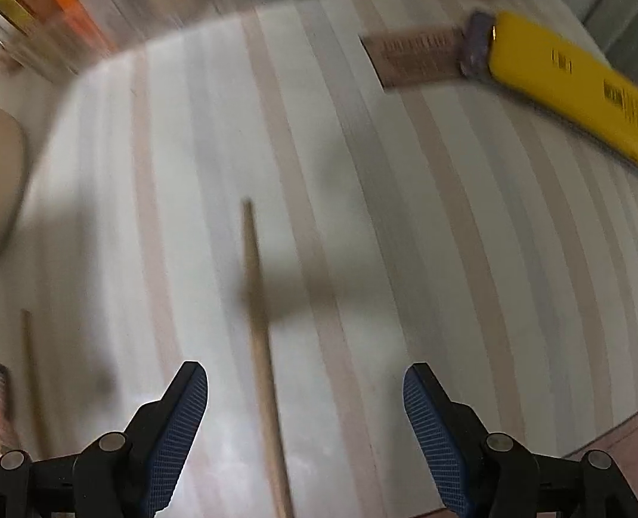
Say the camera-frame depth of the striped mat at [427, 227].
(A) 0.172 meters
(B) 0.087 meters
(A)
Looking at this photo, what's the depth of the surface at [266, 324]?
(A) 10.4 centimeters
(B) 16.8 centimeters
(B)
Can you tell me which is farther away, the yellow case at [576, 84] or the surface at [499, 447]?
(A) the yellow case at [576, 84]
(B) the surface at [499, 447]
(A)
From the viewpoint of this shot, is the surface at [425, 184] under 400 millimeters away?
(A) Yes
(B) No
(A)
